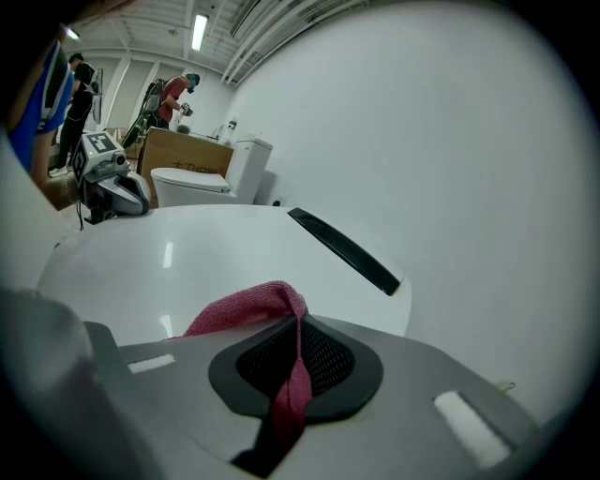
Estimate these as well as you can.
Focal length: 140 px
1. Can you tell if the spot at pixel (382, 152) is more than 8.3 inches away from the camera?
Yes.
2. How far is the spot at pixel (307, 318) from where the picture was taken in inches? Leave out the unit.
3.9
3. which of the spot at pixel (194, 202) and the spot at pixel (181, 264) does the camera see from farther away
spot at pixel (194, 202)
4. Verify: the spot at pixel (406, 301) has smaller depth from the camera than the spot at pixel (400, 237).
Yes.
